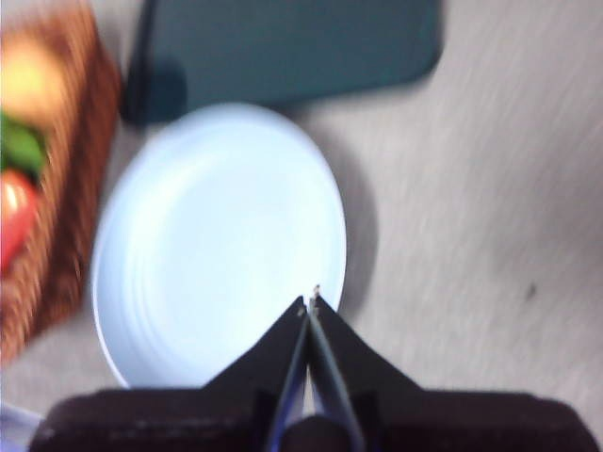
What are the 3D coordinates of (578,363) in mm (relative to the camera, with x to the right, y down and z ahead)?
(121, 62, 190)

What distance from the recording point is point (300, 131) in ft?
0.945

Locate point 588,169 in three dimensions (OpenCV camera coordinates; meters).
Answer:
(0.134, -0.026, 0.204)

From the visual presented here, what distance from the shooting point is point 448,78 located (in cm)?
24.7

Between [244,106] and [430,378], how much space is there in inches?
8.58

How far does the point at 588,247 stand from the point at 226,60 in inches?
10.60

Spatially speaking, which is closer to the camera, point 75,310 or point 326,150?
point 326,150

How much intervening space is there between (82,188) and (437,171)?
27.6 centimetres

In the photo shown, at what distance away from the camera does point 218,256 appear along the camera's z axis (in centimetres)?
29.5

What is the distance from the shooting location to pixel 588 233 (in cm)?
19.9

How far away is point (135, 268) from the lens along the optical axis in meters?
0.314

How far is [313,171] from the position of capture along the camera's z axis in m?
0.261

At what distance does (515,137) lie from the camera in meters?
0.222

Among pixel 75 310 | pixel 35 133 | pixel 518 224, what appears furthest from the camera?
pixel 35 133

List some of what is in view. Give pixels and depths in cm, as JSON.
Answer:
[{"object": "blue plate", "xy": [217, 245], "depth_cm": 29.8}]

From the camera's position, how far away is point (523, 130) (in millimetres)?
222

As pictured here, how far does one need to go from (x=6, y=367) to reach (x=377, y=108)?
40.1cm

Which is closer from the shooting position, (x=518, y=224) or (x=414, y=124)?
(x=518, y=224)
